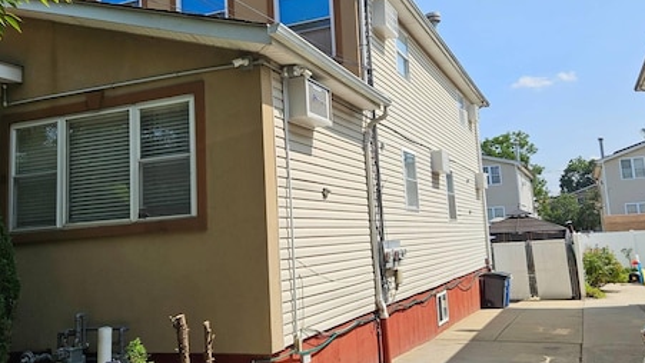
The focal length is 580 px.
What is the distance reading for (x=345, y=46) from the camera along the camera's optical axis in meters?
8.41

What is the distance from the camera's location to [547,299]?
16.7 metres

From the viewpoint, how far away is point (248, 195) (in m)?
5.66

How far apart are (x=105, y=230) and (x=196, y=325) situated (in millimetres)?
1469

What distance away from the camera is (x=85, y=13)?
6247 mm

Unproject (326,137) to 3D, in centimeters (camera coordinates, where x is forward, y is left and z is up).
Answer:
(709, -5, 54)

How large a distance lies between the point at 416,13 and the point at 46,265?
7.24m

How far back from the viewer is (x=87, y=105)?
646 centimetres

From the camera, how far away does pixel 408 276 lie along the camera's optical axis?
9.32m

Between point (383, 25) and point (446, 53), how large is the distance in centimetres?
394

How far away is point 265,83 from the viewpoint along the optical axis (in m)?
5.82

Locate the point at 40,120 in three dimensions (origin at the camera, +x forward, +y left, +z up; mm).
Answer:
(6736, 3317, 716)

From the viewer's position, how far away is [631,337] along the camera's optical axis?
31.8 feet

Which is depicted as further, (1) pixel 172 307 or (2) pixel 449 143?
(2) pixel 449 143

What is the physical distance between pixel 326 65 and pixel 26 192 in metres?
3.85

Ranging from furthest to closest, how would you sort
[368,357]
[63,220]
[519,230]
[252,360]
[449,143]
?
[519,230]
[449,143]
[368,357]
[63,220]
[252,360]

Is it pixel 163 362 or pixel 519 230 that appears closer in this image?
pixel 163 362

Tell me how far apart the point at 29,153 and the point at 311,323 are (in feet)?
12.8

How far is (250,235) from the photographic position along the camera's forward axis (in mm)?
5606

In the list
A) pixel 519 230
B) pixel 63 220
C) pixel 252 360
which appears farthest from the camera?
pixel 519 230

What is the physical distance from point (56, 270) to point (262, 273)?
2.53 meters

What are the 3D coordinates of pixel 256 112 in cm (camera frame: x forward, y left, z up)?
(572, 65, 69)
